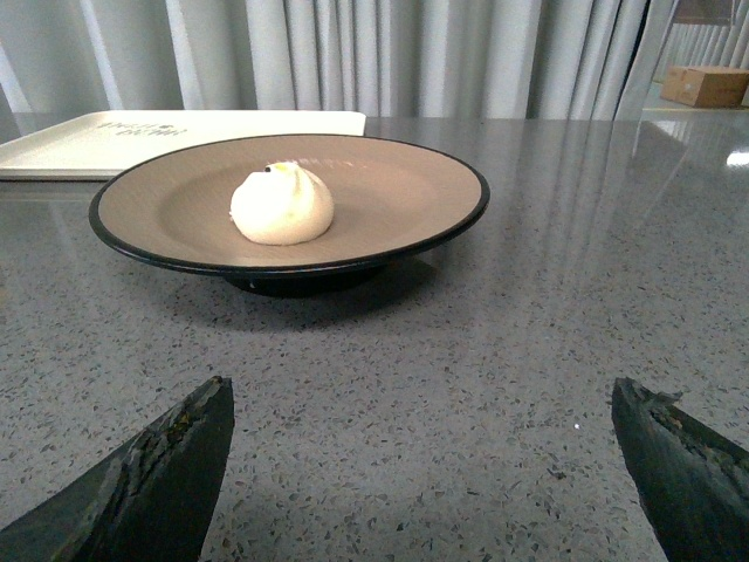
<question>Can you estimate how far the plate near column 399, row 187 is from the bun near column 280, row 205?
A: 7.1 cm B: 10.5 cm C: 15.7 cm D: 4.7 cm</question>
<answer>B</answer>
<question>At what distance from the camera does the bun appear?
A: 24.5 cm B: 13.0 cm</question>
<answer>A</answer>
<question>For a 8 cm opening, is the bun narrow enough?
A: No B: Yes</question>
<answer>B</answer>
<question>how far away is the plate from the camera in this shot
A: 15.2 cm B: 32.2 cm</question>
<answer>B</answer>
